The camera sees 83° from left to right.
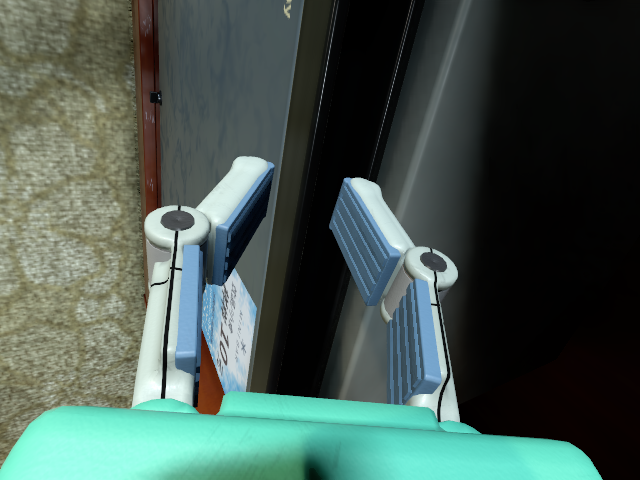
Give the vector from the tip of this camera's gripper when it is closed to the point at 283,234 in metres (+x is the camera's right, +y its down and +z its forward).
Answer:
(-0.014, 0.007, 0.067)

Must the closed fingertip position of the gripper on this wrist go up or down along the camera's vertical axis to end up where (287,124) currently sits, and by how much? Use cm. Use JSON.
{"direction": "up", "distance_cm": 4.7}

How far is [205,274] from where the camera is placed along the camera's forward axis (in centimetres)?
9.9

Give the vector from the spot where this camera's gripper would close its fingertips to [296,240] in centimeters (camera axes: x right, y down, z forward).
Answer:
(-0.6, 1.1, 5.9)

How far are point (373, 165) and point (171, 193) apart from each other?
16.09 inches

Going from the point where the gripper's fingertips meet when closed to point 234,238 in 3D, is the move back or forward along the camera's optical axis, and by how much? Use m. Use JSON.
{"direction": "back", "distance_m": 0.027}

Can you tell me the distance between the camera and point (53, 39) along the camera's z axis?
0.54m

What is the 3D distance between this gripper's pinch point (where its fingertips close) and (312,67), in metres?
0.07

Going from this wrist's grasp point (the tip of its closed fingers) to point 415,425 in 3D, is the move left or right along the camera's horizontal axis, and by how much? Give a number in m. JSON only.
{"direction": "right", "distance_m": 0.019}

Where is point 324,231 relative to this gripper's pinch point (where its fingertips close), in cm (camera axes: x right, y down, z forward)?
(0.9, 0.5, 9.8)

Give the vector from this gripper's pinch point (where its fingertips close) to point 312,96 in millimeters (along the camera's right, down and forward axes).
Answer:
(3, -52, 30)

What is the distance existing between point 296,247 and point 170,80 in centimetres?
37.4

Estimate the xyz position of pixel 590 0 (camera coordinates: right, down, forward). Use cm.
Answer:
(13.4, -11.9, 17.9)

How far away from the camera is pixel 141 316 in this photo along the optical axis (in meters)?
0.85

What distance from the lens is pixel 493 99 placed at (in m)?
0.18

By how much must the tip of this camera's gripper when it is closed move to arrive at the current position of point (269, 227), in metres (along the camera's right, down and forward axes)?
(-0.024, 0.003, 0.086)

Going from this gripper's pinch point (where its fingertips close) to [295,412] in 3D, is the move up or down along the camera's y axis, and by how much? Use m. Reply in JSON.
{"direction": "down", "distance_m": 0.034}

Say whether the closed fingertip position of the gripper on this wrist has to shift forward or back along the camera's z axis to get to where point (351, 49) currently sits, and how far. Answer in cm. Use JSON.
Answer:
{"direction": "forward", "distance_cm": 4.9}

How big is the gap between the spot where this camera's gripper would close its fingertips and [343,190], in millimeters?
16

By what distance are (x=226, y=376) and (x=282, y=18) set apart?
28.4 centimetres
